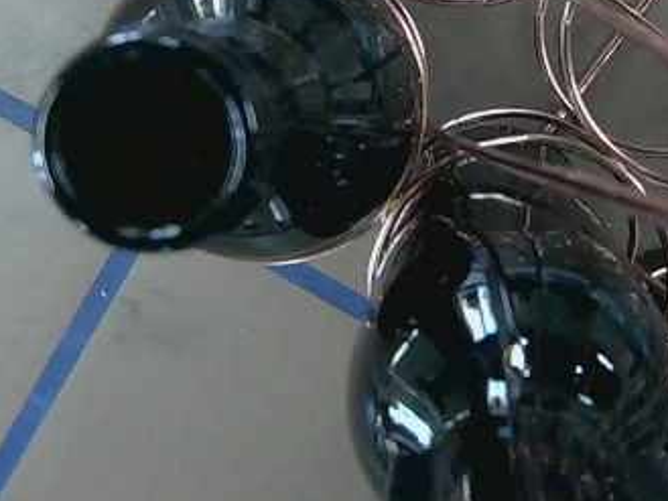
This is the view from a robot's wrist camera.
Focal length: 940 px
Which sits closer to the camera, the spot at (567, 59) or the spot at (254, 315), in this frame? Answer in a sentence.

Of the spot at (567, 59) and the spot at (254, 315), nearest the camera position is the spot at (567, 59).

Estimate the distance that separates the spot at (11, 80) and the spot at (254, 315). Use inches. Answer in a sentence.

Measured point to point, the spot at (11, 80) and the spot at (254, 315) are 5.1 in apart.

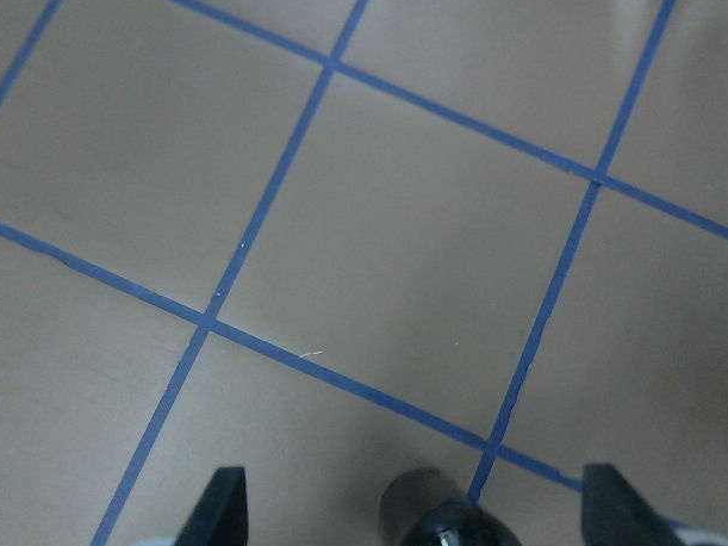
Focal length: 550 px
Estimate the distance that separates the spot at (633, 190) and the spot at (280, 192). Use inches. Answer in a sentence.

Measured point to point, the spot at (633, 190) and the spot at (280, 192) are 11.5 in apart.

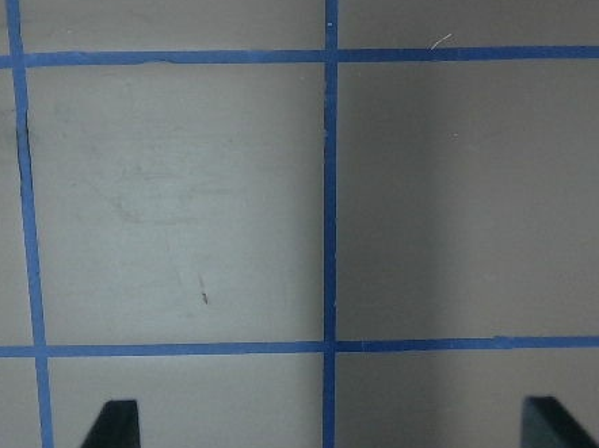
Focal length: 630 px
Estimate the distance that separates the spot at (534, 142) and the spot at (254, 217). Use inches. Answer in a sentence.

Measured point to point, the spot at (534, 142) and the spot at (254, 217) are 9.0 in apart.

